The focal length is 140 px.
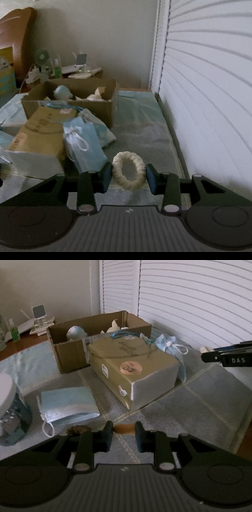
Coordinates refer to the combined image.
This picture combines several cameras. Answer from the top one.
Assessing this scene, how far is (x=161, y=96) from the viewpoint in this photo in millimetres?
464

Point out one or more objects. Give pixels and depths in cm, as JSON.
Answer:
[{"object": "cream scrunchie", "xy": [129, 170], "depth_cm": 21.4}]

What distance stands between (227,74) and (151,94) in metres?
0.340

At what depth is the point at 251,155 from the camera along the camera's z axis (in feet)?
0.297

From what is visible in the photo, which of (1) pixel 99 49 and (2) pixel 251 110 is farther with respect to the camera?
(1) pixel 99 49

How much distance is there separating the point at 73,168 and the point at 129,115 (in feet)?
0.601

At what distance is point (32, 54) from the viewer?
0.812 m

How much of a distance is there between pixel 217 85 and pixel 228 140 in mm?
74

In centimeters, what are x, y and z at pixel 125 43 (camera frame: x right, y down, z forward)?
(-0.6, -54.8, 84.6)

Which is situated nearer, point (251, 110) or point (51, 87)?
point (251, 110)

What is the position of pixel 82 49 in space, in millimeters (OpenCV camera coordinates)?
(-304, -526, 864)

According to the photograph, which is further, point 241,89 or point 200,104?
point 200,104

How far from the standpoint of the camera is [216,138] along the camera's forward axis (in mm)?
155

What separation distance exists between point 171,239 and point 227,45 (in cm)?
19.2

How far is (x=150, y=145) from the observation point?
258 mm

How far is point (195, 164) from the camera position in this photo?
0.675 feet

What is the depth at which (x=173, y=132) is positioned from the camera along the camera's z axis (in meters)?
0.323

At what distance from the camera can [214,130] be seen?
0.527 ft
